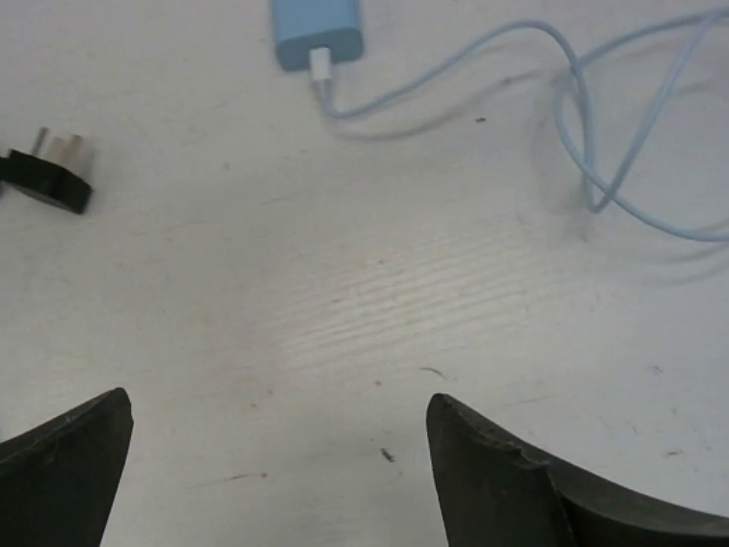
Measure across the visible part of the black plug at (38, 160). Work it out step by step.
True span: about 3.5 cm
Opposite edges: (11, 151), (80, 175)
Span in pixels = sqrt((80 - 11)^2 + (175 - 151)^2) = 73 px
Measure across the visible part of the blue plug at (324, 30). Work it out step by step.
True span: about 4.0 cm
Opposite edges: (273, 35), (359, 27)
Span in pixels = sqrt((359 - 273)^2 + (35 - 27)^2) = 86 px
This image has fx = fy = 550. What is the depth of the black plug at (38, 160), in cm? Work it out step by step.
Depth = focal length * true span / span in pixels = 550 * 3.5 / 73 = 26.4 cm
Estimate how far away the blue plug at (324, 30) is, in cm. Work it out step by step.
Depth = focal length * true span / span in pixels = 550 * 4.0 / 86 = 25.6 cm
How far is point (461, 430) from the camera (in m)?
0.119
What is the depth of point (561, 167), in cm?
25.5
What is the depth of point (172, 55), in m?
0.297
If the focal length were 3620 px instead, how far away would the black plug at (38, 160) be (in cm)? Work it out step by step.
Depth = focal length * true span / span in pixels = 3620 * 3.5 / 73 = 173.6 cm
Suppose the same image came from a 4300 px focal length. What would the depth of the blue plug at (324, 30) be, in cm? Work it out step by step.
Depth = focal length * true span / span in pixels = 4300 * 4.0 / 86 = 200.0 cm
